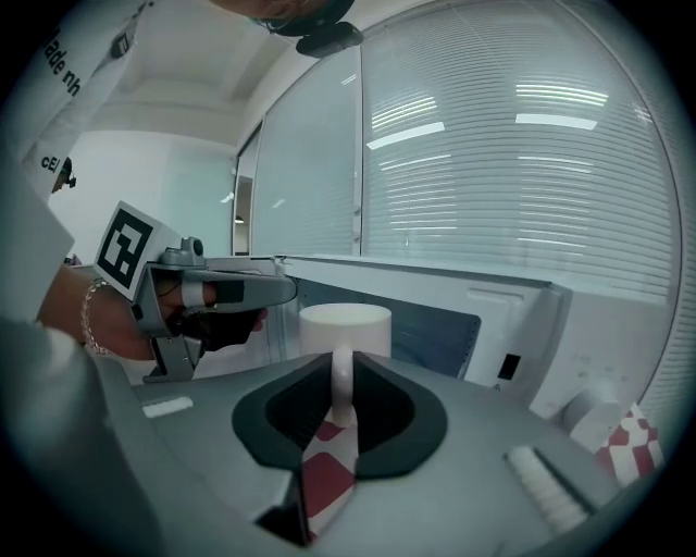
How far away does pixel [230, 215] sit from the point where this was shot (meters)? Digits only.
2.087

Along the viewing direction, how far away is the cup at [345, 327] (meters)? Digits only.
0.110

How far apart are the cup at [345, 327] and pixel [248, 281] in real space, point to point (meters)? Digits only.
0.092

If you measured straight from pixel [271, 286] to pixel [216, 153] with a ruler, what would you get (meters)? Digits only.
3.138

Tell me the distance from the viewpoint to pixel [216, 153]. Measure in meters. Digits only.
1.748

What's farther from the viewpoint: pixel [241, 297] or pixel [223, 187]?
pixel [223, 187]

